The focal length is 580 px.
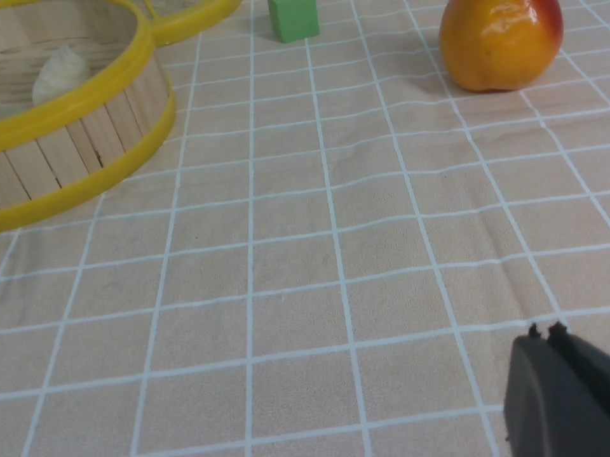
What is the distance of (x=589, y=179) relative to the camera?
328 millimetres

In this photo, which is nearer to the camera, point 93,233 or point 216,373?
point 216,373

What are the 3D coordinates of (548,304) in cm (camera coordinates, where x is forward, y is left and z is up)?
(26.8, -11.4, -3.6)

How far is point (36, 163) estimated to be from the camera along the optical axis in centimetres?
35.1

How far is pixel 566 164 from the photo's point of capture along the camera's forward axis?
1.117 feet

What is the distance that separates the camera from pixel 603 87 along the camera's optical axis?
39.4 cm

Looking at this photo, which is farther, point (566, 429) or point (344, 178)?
point (344, 178)

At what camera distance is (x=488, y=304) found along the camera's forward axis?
273 mm

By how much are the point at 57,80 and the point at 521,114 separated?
321 millimetres

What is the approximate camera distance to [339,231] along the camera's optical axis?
0.324 m

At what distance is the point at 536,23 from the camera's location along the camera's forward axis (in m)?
0.365

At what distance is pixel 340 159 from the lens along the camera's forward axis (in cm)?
37.6

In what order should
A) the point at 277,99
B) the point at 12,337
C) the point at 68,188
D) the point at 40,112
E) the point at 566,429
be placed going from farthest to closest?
the point at 277,99
the point at 68,188
the point at 40,112
the point at 12,337
the point at 566,429

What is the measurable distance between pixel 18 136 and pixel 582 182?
323mm

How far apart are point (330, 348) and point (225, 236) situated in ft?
0.338

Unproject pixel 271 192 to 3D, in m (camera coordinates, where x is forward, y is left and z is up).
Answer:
(0.361, 0.021, 0.022)

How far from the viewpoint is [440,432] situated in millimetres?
230

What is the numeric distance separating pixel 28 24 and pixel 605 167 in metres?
0.458

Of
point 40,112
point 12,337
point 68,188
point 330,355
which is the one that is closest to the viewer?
point 330,355

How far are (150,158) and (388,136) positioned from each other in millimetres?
166

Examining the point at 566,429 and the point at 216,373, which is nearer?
the point at 566,429

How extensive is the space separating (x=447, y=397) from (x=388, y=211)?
12.3cm

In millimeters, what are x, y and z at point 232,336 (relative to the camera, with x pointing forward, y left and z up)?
(281, 35, -53)
